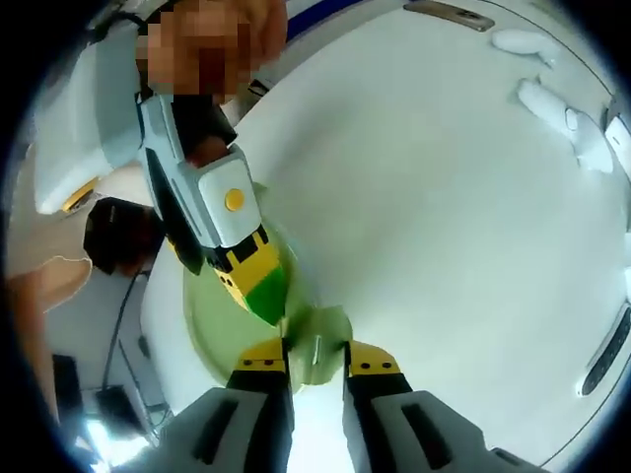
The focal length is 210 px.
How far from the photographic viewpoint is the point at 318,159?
0.209 m

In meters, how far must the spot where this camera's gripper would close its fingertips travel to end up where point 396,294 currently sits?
0.058

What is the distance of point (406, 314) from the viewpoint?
15.4 cm

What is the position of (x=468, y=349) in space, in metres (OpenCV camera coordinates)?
(0.116, 0.087, 0.125)

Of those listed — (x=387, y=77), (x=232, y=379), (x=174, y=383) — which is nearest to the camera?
(x=232, y=379)

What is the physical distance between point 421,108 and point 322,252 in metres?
0.177

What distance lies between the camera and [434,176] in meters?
0.154

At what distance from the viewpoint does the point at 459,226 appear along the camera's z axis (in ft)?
0.466

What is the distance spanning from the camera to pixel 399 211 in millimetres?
166

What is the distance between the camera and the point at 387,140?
0.578ft

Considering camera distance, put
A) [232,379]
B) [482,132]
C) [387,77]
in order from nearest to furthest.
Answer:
[232,379] → [482,132] → [387,77]

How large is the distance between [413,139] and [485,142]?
0.234 ft

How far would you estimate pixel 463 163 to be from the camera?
142mm

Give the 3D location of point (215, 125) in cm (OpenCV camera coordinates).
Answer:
(-5.1, -5.4, 7.4)

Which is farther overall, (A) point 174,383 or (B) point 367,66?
(A) point 174,383

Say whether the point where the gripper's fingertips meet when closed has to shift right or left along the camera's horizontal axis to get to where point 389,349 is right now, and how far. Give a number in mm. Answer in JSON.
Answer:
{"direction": "right", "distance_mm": 43}

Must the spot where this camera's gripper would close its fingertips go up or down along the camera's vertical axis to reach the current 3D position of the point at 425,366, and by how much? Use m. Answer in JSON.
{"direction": "down", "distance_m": 0.048}

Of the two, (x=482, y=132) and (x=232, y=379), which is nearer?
(x=232, y=379)

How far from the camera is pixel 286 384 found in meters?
0.064

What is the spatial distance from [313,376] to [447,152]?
0.669ft

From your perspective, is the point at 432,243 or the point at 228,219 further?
the point at 432,243

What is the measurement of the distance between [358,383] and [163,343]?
588mm

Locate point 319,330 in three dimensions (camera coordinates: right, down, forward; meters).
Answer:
(-0.004, 0.051, 0.116)

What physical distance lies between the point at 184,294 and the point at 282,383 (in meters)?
0.186

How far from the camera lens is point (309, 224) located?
0.671 ft

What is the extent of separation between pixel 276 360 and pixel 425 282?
0.125m

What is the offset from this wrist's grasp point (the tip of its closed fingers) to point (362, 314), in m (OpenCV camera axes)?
(0.019, 0.006, 0.043)
